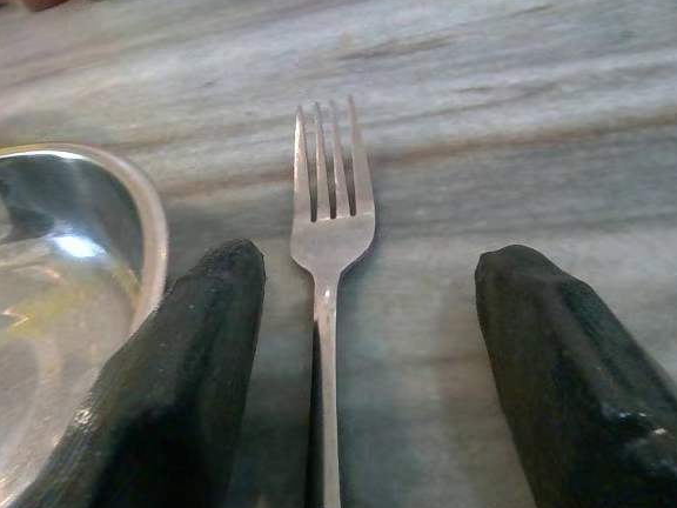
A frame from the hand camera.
Which of the two, pixel [504, 487] or pixel [81, 323], is further from the camera?
A) pixel [81, 323] B) pixel [504, 487]
A

Tell me if pixel [280, 45] is nearer to the camera than 10 centimetres.
A) No B) Yes
A

How far from the camera would you say pixel [349, 49] is?
A) 19.9 centimetres B) 3.4 centimetres C) 11.0 centimetres D) 6.1 centimetres
A

Could you work out the distance between pixel [347, 381] and pixel [280, 45]?
A) 5.3 centimetres B) 17.7 centimetres C) 9.7 centimetres D) 32.3 centimetres
B

What is the depth value of pixel [343, 341]?
A) 20.0 centimetres B) 10.1 centimetres
B

Let me know the depth of pixel [347, 381].
A) 18.1 centimetres B) 34.8 centimetres C) 4.9 centimetres D) 9.4 centimetres
D

